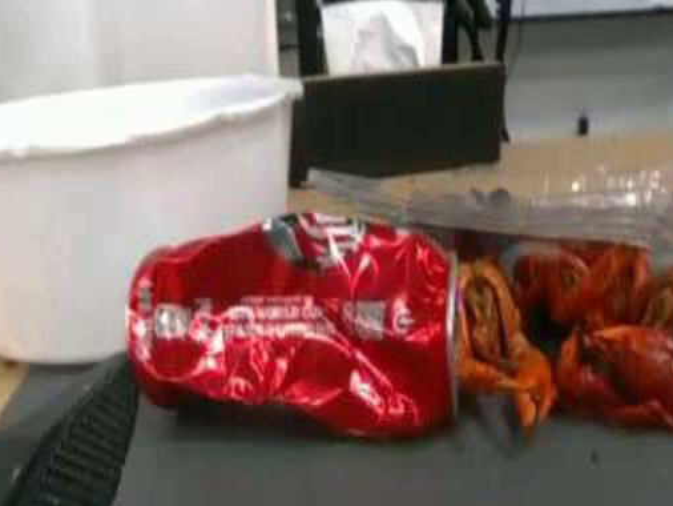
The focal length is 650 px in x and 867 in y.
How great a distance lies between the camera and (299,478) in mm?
253

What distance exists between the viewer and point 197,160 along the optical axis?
12.76 inches

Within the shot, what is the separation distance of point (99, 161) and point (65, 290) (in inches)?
2.22

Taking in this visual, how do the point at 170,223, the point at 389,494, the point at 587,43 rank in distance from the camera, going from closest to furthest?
1. the point at 389,494
2. the point at 170,223
3. the point at 587,43

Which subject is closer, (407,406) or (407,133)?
(407,406)

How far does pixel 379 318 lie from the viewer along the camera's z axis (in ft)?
0.875

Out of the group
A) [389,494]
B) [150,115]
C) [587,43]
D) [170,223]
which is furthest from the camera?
[587,43]

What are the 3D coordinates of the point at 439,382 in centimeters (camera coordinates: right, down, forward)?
(4.2, 4.0, 26.0)

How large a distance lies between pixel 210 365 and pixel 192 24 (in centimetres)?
48.9

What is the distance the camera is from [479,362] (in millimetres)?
282

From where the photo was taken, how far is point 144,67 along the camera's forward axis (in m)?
0.707

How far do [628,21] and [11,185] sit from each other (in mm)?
2862

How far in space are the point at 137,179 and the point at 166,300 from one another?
5.8cm

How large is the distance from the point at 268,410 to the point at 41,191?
129 mm

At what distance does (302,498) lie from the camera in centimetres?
24.2

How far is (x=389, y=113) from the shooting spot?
0.650m

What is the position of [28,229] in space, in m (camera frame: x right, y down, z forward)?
(-0.146, -0.008, 0.307)

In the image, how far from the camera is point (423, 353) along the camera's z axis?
10.23 inches

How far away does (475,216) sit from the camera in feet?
1.102

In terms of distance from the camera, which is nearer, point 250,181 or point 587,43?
point 250,181

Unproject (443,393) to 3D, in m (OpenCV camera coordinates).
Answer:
(0.044, 0.043, 0.261)

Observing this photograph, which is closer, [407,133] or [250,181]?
[250,181]

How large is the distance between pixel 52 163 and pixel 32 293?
0.058m
